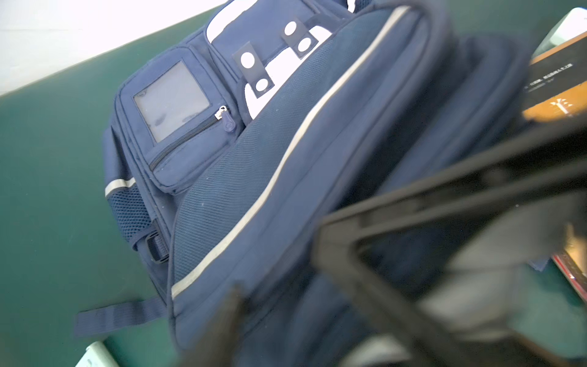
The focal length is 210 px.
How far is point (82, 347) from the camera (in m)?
0.241
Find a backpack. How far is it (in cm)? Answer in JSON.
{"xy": [212, 149], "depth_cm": 22.1}
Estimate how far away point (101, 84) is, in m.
0.354
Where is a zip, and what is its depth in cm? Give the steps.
Position in the image: (217, 116)
Opposite edges: (149, 166), (227, 107)
Apparent size = sqrt((227 - 149)^2 + (166 - 107)^2) = 98 px
Physical size: about 10.7 cm
Distance from the camera = focal length * physical size / apparent size = 210 * 10.7 / 98 = 22.9 cm
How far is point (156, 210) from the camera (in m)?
0.219
